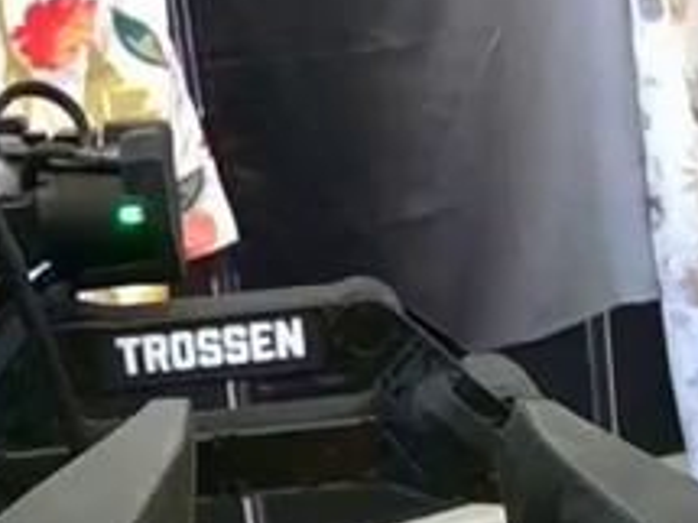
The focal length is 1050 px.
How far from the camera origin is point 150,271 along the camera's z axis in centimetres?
52.5

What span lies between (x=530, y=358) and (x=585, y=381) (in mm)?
170

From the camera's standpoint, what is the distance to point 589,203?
248.9 centimetres

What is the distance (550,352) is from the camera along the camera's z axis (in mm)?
2564

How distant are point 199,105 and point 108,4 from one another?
0.270m

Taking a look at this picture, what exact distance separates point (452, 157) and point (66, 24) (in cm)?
88.5

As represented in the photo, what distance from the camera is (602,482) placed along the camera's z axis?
0.085m

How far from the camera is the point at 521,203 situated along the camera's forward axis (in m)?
2.420

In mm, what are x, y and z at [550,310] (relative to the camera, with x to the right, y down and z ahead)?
(454, 113, 2509)

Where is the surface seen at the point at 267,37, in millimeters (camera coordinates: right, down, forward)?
(-170, -450, 2112)

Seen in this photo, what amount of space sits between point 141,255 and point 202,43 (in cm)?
161.2

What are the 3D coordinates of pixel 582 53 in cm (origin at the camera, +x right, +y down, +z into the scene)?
(50.8, -46.2, 240.9)

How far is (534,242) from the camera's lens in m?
2.454

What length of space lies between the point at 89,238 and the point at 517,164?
196.6cm

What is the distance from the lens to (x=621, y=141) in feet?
8.177

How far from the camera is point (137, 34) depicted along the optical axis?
1.983m

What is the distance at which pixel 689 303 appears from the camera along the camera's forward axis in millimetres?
2623
